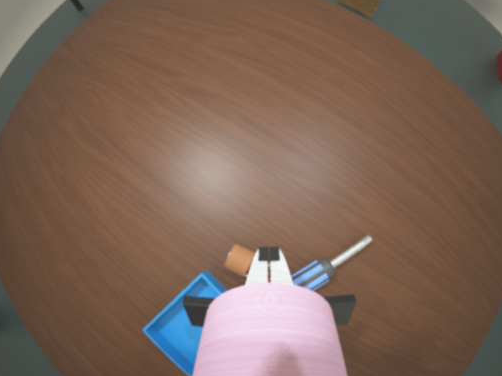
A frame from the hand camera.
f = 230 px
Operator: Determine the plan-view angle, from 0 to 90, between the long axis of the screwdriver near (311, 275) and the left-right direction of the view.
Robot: 29 deg
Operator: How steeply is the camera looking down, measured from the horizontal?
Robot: 77 deg
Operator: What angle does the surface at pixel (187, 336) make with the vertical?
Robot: 90 deg
